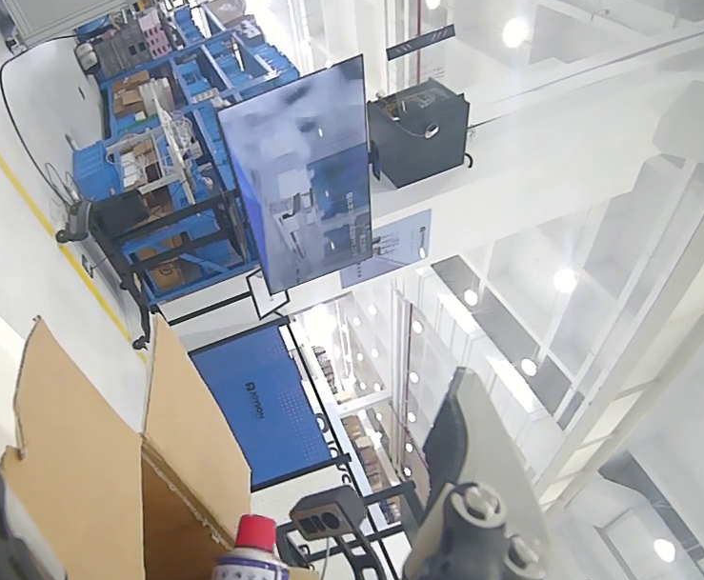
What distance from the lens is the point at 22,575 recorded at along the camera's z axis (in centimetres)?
5.6

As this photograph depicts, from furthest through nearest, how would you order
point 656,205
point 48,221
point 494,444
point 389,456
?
point 389,456
point 656,205
point 48,221
point 494,444

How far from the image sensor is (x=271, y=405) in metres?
3.681

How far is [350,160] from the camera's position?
10.897 feet

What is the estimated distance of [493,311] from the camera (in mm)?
5906

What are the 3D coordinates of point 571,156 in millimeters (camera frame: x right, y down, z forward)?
(1729, -1056, 4333)

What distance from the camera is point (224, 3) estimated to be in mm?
5672

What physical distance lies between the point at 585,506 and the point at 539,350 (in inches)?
84.34

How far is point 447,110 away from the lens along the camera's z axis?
3.830 metres

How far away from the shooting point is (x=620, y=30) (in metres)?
4.426

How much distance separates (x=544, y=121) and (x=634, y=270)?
1.783 metres

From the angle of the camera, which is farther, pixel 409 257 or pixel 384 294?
pixel 384 294

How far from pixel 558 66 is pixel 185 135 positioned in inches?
124.74

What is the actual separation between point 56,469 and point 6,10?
3685 millimetres

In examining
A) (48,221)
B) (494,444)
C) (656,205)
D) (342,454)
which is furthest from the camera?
(656,205)

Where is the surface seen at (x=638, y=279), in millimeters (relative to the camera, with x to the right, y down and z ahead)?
(2656, -73, 5026)

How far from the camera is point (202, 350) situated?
3960 millimetres

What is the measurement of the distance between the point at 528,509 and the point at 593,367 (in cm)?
585.9

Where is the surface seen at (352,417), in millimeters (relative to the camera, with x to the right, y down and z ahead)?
(20, 1552, 5621)

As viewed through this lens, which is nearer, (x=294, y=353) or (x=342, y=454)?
(x=342, y=454)

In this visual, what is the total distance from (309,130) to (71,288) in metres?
1.788

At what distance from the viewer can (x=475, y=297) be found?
591.0cm

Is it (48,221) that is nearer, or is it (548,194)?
(48,221)
